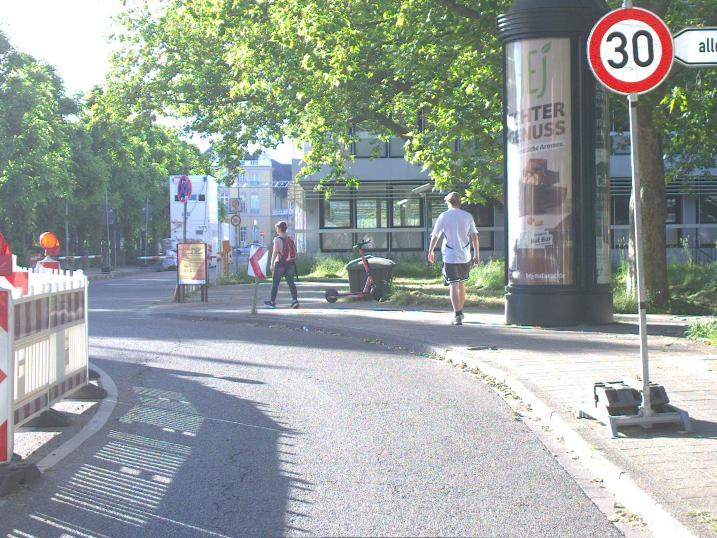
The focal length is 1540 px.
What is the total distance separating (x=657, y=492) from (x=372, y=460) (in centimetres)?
254

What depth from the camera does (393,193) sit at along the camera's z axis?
60.4m

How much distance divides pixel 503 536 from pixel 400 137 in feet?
138

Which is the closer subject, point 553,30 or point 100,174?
point 553,30

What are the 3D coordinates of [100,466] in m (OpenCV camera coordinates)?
(-1.63, 1.24, 9.74)

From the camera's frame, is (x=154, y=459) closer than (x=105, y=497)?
No

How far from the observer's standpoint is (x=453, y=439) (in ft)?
36.9

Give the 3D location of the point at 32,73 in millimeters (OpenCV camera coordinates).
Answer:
(-13238, -7895, 62568)

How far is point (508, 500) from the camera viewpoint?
882 cm

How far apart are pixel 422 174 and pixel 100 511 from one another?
171ft

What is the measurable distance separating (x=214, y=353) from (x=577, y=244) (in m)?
5.53

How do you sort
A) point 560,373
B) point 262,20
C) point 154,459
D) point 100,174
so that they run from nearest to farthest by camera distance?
point 154,459 < point 560,373 < point 262,20 < point 100,174

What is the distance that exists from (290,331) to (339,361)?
489 centimetres

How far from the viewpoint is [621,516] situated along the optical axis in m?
8.39

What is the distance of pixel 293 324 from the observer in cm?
2368

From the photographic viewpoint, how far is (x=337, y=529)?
26.1ft

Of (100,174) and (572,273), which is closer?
(572,273)

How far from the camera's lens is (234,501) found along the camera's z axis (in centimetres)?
870

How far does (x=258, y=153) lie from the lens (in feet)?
164

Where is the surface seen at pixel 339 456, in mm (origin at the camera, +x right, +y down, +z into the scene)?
(-130, 1259, 10388)

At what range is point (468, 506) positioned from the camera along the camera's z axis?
28.2 feet

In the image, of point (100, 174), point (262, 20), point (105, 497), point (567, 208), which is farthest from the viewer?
point (100, 174)

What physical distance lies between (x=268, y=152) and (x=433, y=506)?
39.3 m
